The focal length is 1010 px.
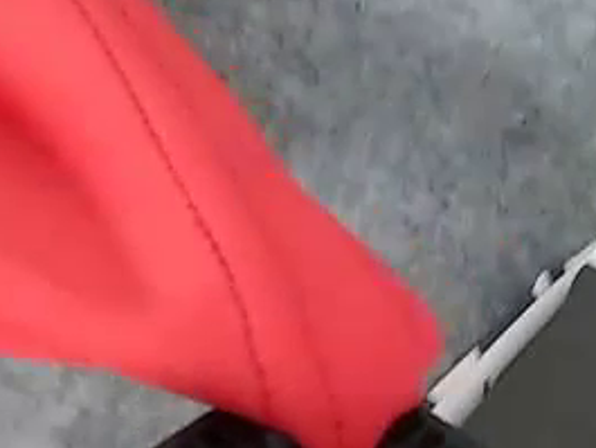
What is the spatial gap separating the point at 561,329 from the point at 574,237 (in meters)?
0.032

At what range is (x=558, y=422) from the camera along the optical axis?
0.718 ft

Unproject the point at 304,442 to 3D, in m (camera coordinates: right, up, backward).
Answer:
(0.001, -0.027, -0.126)

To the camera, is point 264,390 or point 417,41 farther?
point 417,41

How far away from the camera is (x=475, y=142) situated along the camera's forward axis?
0.787 ft

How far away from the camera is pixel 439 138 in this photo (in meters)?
0.238

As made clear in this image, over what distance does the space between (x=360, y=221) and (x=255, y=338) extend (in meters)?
0.111

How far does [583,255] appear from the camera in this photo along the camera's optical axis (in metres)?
0.246

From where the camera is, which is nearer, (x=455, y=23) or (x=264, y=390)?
(x=264, y=390)

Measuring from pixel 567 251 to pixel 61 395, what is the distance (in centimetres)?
12.4

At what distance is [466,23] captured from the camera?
236 mm

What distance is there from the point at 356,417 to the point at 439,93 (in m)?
0.125

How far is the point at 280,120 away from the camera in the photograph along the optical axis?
22.8 cm

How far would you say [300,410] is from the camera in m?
0.126

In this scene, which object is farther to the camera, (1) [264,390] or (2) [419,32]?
(2) [419,32]

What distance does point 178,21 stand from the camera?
0.220 meters

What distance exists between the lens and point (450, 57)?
23.6cm

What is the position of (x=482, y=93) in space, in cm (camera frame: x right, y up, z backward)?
(4.4, 3.1, -23.9)

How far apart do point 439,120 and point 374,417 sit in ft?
0.404

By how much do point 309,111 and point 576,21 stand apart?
0.232ft

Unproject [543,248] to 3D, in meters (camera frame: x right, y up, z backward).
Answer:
(0.061, -0.006, -0.247)
